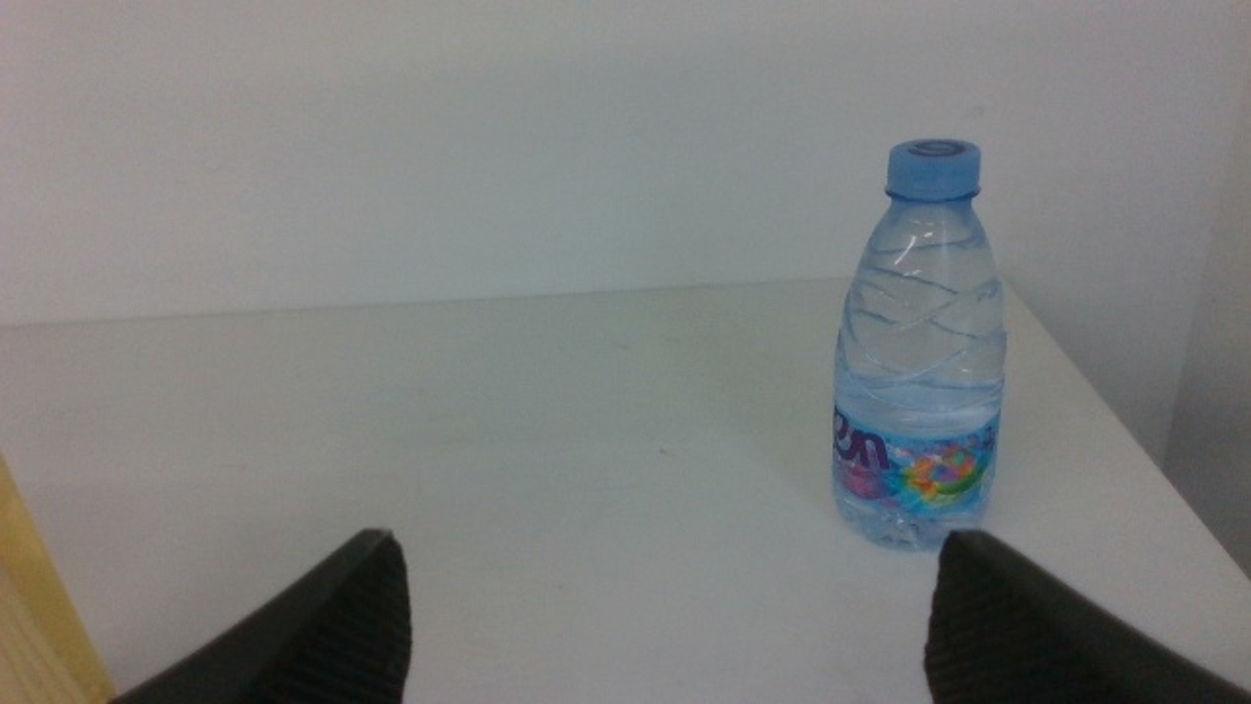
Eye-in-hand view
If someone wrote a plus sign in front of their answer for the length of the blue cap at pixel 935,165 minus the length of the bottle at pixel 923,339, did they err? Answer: Yes.
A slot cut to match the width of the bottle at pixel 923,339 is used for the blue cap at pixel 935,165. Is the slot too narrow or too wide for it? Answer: Too wide.
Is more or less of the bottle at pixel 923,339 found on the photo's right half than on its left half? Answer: More.
